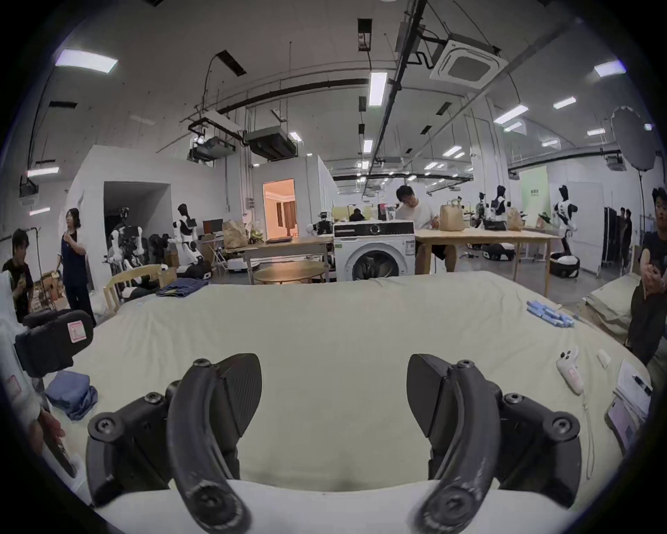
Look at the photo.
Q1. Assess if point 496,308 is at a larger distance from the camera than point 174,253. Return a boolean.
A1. false

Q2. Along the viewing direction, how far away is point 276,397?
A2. It's about 30.6 centimetres away.

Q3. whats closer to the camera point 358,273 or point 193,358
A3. That would be point 193,358.

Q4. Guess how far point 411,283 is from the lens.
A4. About 87.3 centimetres.

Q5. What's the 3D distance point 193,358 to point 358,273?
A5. Somewhere around 121.1 centimetres.

